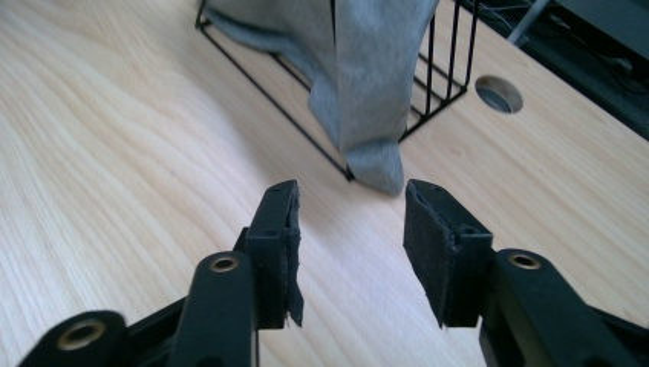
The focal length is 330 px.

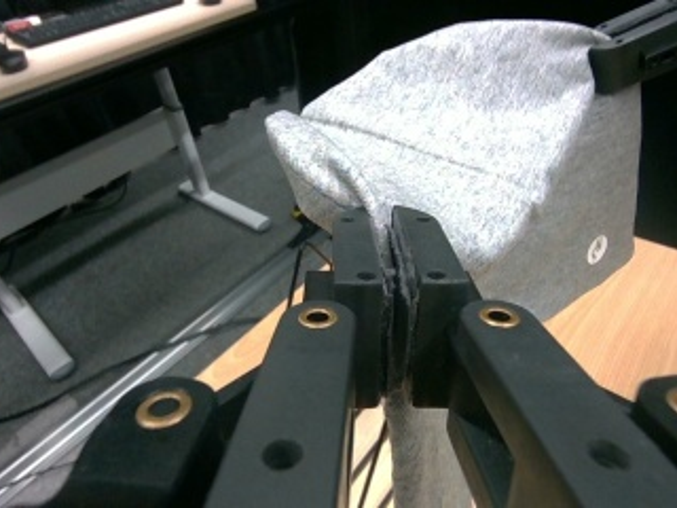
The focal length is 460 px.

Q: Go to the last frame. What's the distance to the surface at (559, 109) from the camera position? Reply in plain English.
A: Roughly 7.5 inches.
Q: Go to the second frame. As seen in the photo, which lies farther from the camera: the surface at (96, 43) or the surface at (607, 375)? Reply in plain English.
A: It would be the surface at (96, 43).
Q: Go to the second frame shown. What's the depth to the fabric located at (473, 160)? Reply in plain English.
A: Roughly 7.0 inches.
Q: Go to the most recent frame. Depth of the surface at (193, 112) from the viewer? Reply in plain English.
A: I'd say 87.0 inches.
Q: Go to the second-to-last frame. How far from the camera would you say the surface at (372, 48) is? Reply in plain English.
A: Estimated at 6.5 inches.
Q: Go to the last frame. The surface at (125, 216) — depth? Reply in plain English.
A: About 73.1 inches.
